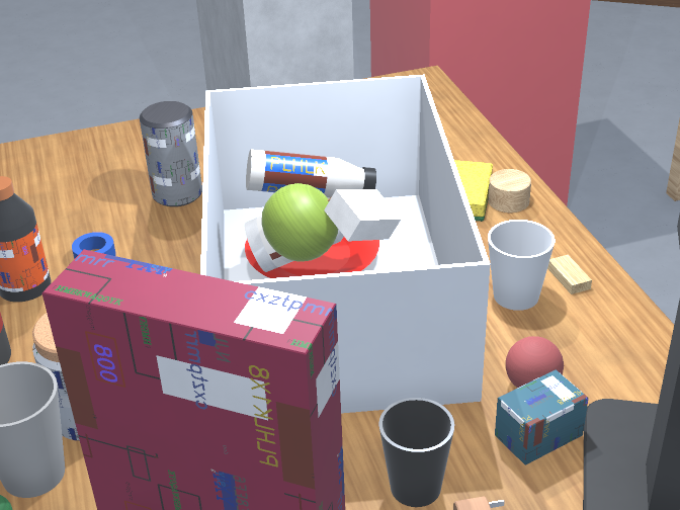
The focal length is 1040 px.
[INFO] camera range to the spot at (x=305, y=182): 1.12 m.
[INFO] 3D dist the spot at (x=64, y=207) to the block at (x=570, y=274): 0.64 m.
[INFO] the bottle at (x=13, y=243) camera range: 1.15 m.
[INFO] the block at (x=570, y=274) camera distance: 1.18 m.
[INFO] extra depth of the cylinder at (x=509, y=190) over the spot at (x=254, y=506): 0.50 m.
